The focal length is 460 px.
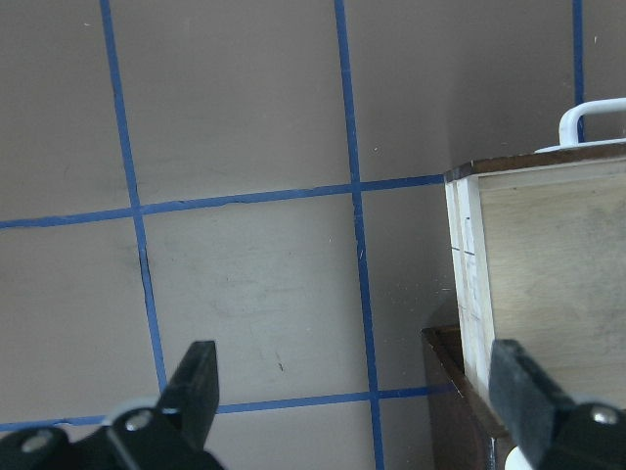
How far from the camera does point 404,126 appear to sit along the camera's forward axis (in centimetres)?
48.1

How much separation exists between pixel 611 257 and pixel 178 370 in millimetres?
374

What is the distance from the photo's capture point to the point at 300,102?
47.9 centimetres

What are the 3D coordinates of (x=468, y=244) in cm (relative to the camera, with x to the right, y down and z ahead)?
(11.0, 0.7, 34.1)

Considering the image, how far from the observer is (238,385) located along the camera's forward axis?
521 mm

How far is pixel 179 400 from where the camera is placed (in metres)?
0.11

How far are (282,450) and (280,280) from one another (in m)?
0.20

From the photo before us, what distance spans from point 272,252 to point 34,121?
0.29 m

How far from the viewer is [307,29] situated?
18.49 inches

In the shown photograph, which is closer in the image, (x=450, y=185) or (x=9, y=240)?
(x=450, y=185)

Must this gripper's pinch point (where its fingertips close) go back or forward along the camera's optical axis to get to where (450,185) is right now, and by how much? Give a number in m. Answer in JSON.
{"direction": "forward", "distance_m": 0.208}

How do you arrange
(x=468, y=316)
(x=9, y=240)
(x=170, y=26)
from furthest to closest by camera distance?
(x=9, y=240) → (x=170, y=26) → (x=468, y=316)

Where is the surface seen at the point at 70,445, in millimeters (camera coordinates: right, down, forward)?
(-54, 46, 98)

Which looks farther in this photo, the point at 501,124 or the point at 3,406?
the point at 3,406

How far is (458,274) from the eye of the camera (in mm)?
379

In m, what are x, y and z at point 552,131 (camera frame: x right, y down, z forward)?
(0.243, -0.108, 0.480)

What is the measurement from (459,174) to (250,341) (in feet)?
0.99

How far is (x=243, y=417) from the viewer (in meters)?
0.53

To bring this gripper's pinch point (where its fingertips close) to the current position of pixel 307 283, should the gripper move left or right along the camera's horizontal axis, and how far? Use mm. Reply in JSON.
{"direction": "left", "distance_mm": 26}

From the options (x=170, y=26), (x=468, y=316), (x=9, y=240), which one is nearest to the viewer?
(x=468, y=316)

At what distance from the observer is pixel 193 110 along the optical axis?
1.580ft

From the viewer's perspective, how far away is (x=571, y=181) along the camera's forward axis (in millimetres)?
374

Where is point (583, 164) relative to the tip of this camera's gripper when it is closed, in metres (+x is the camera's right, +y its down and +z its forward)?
(0.168, -0.086, 0.152)

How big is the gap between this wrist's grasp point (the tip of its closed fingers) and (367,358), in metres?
0.37

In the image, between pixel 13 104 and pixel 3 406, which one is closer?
pixel 13 104

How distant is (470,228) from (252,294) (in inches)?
10.38

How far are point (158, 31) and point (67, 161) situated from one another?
168 millimetres
